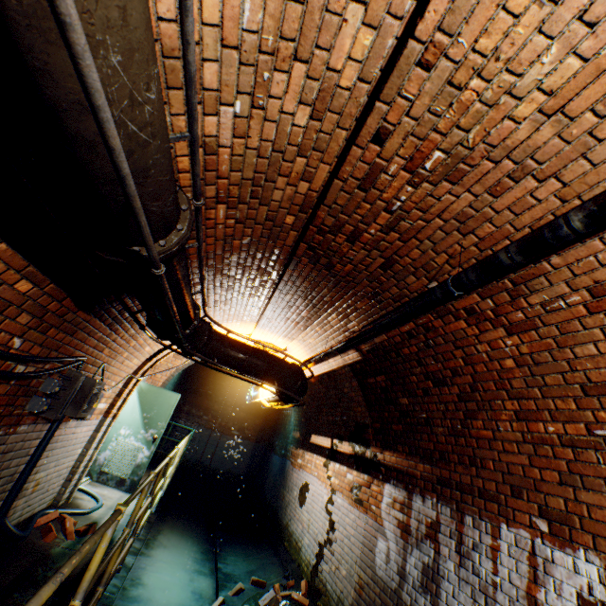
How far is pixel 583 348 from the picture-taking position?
216cm

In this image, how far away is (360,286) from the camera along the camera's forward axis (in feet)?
12.2

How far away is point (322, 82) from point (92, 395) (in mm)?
4181

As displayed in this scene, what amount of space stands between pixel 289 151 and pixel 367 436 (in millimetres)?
4753

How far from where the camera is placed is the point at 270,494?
10133 millimetres

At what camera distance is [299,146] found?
2143 mm

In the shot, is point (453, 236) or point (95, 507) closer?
point (453, 236)

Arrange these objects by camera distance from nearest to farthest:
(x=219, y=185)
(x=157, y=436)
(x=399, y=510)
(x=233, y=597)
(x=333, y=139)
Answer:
(x=333, y=139), (x=219, y=185), (x=399, y=510), (x=233, y=597), (x=157, y=436)

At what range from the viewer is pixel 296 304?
4.54m

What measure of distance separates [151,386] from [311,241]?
6047 mm

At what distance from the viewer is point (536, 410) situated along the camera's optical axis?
2566 millimetres

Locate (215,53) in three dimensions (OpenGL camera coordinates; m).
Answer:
(-0.44, 1.25, -1.52)

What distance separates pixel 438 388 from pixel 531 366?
3.96 feet

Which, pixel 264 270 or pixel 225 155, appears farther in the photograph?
pixel 264 270

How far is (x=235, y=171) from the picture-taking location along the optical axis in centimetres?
231

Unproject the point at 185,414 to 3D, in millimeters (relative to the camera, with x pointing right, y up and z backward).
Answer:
(-5122, -4834, -13164)

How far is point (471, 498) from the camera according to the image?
3.13 m

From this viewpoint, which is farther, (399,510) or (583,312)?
(399,510)

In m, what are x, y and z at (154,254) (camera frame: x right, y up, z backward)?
(-0.72, 0.24, -1.48)

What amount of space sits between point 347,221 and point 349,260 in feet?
1.93

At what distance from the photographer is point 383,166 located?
6.70 feet

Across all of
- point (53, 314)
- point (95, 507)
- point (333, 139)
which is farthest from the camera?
point (95, 507)

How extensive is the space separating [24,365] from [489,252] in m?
4.01
